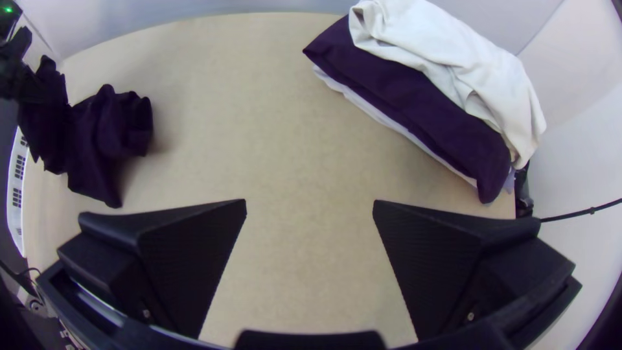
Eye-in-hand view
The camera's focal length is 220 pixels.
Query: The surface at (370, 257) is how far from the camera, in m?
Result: 0.234
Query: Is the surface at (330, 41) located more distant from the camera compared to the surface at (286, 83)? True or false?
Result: False.
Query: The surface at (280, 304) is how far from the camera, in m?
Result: 0.211
